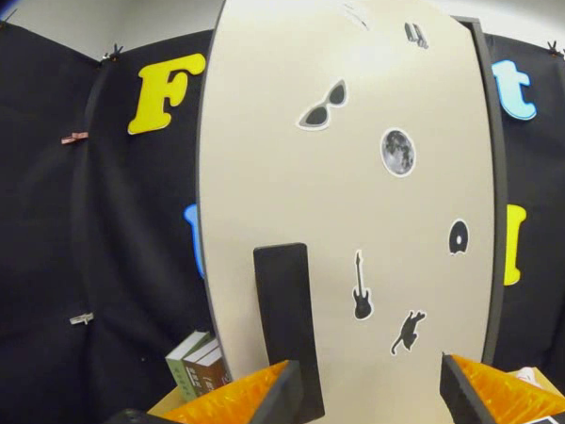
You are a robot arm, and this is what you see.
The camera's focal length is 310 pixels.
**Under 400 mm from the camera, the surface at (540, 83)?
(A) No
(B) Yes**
A

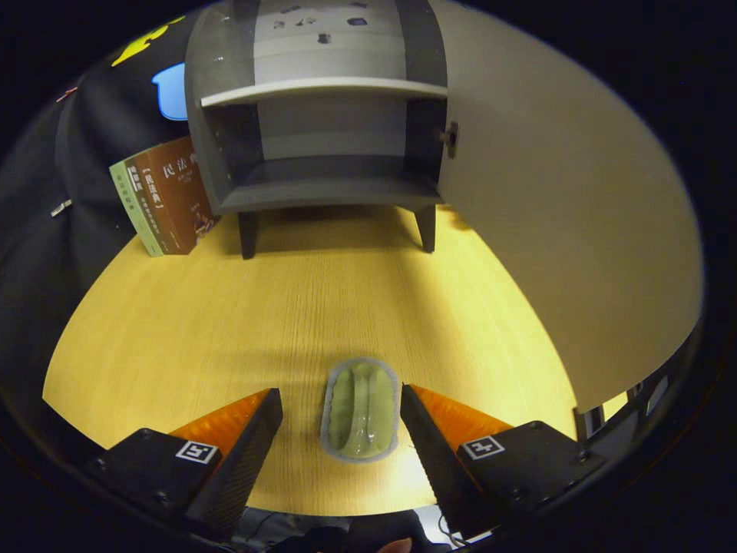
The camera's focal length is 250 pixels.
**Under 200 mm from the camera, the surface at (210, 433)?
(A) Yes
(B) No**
A

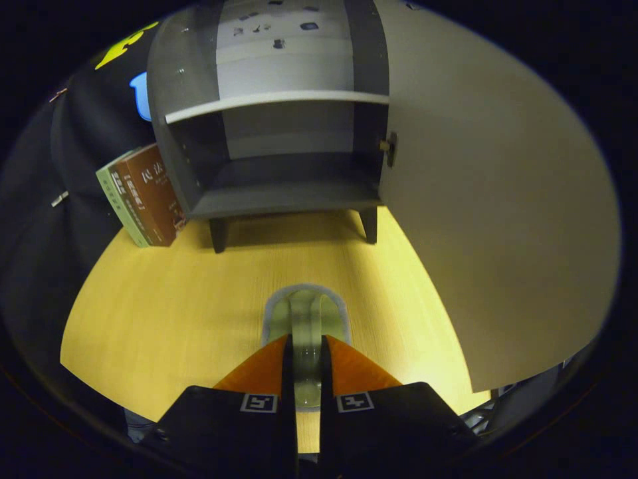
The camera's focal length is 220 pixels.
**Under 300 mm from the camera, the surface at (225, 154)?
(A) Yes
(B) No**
B

